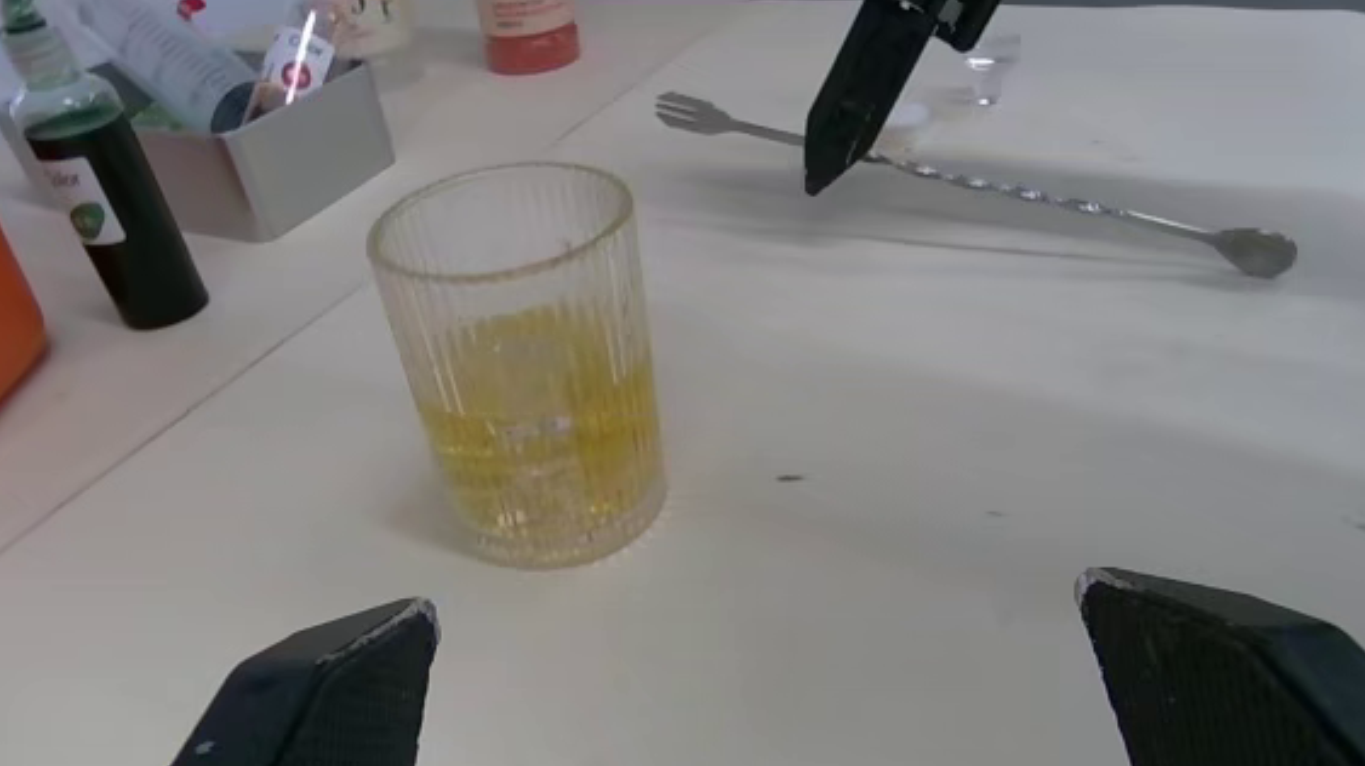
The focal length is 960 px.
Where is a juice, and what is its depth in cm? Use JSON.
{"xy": [539, 406], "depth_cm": 24.1}
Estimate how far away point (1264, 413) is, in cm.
29.5
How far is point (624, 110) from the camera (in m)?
0.554
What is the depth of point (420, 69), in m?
0.621
